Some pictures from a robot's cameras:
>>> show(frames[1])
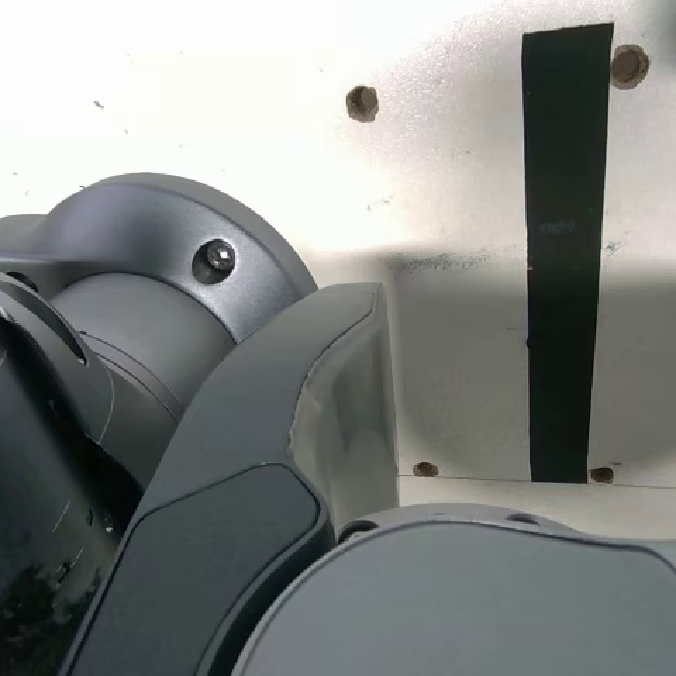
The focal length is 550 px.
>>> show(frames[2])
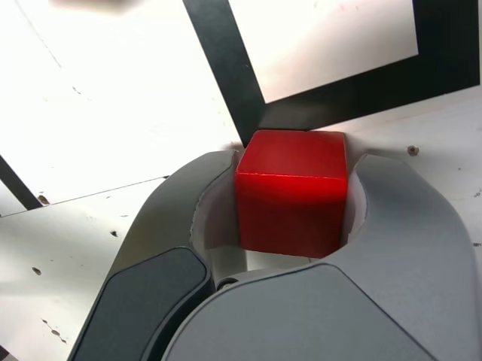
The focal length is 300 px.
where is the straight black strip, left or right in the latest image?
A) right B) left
B)

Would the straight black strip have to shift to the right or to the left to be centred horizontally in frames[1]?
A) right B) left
B)

